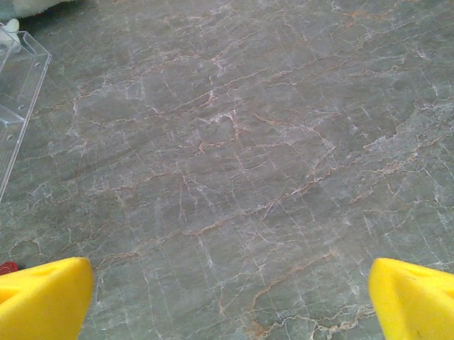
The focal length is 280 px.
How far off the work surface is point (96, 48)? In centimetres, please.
0.0

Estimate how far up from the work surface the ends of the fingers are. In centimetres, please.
9.4

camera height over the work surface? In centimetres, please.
19.2

